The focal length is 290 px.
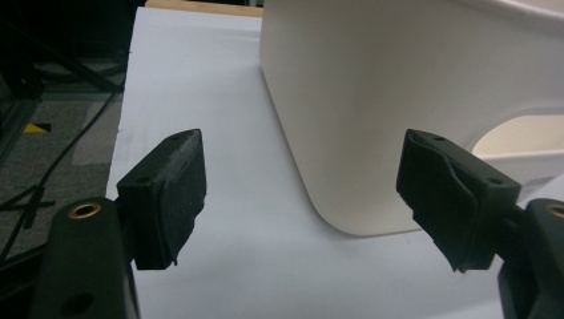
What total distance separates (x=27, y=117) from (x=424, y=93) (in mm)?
1383

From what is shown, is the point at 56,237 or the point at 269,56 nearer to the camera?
the point at 56,237

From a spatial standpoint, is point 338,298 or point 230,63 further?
point 230,63

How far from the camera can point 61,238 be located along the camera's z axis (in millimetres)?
62

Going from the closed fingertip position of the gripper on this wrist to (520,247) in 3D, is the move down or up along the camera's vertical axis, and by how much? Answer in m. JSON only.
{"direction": "down", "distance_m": 0.025}

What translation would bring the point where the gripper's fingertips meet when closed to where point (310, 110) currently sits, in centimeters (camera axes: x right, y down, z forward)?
(1.3, -2.6, 7.5)

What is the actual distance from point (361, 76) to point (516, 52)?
0.053 meters

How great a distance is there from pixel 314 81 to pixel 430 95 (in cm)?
7.6

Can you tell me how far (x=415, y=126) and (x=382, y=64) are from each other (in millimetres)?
30

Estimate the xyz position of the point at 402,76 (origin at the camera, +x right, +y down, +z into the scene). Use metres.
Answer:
(0.046, -0.032, 0.111)

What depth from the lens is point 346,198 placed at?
16.4 cm

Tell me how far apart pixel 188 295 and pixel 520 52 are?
0.176m

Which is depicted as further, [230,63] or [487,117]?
[230,63]

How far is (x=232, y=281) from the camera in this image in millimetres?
160

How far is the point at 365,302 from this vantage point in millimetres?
165

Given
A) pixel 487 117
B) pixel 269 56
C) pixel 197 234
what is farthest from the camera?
pixel 269 56

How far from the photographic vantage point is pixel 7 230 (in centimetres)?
77.5

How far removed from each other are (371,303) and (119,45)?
1.575 meters

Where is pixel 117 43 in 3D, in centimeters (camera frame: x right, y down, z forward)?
(-77.1, -54.8, 134.5)

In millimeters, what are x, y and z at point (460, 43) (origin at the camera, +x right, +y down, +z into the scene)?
(60, -39, 96)

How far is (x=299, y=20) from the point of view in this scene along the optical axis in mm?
194

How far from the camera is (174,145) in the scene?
0.094 metres

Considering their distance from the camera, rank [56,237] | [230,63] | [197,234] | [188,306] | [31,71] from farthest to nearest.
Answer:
[31,71], [230,63], [197,234], [188,306], [56,237]

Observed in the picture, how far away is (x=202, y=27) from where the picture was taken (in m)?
0.375

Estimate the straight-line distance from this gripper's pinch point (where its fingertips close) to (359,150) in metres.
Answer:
0.048

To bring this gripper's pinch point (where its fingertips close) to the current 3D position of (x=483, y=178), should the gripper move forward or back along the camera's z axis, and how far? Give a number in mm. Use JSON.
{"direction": "back", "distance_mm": 34}

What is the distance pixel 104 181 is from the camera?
3.072 feet
